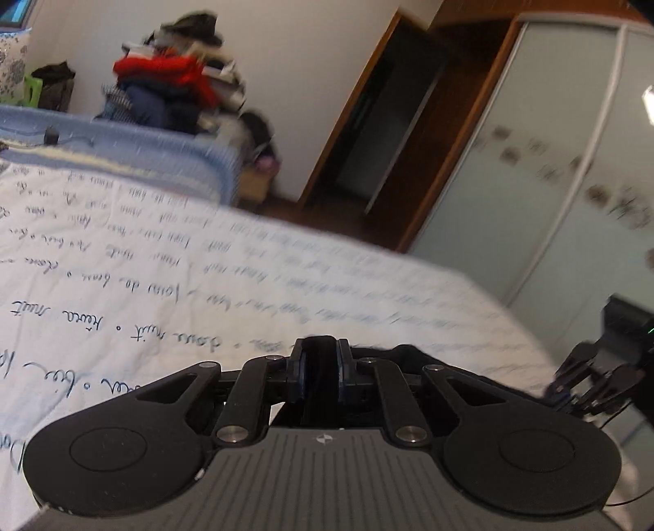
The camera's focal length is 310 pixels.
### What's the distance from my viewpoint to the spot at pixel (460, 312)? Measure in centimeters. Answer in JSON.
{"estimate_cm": 65}

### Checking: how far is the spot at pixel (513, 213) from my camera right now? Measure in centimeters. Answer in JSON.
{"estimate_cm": 116}

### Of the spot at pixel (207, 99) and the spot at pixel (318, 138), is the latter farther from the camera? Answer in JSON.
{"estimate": true}

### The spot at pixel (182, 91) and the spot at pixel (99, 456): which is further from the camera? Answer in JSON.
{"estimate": "spot at pixel (182, 91)"}

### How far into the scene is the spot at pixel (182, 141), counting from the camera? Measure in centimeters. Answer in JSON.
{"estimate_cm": 84}

